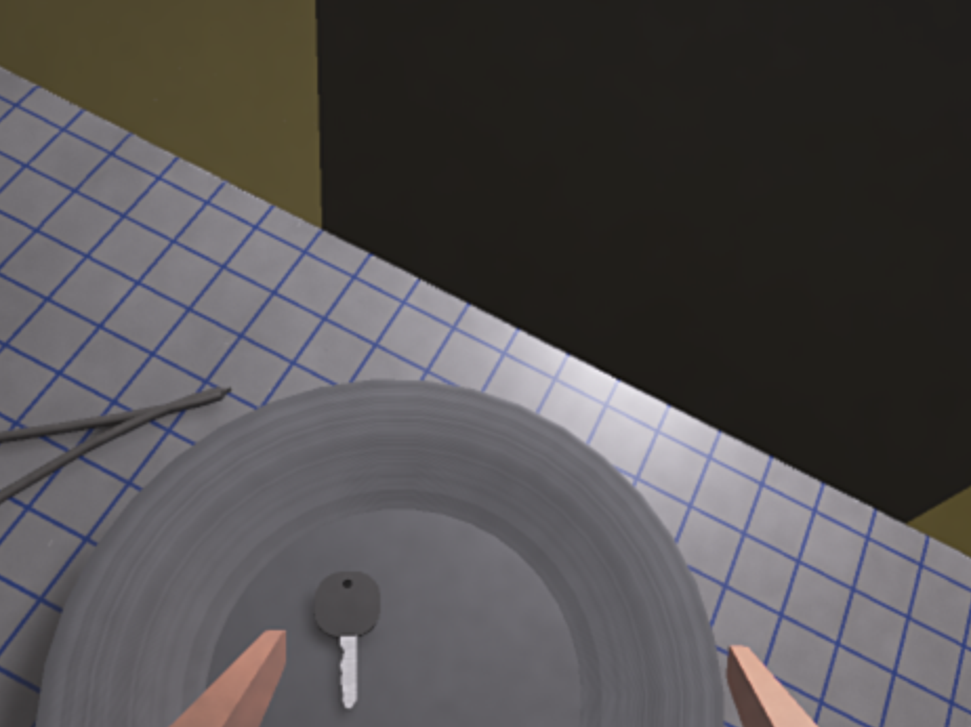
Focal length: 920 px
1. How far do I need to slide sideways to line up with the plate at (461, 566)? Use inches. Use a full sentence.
The TCP must translate sideways to align with the plate at (461, 566), by 1.0 inches left.
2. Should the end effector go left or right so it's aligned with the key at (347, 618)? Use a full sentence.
Relative to the gripper, the key at (347, 618) is on the left.
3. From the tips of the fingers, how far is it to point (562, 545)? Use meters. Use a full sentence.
Measured at the fingertips, my distance to point (562, 545) is 0.265 meters.
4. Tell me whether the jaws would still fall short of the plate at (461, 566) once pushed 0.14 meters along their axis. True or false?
true
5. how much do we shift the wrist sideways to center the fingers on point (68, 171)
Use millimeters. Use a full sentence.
The arm's lateral step to align the jaws with point (68, 171) is 226 millimeters left.
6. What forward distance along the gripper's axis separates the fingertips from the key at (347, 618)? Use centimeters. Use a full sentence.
Only counting the approach direction, the key at (347, 618) is forward of the fingertip plane by 21.6 centimeters.
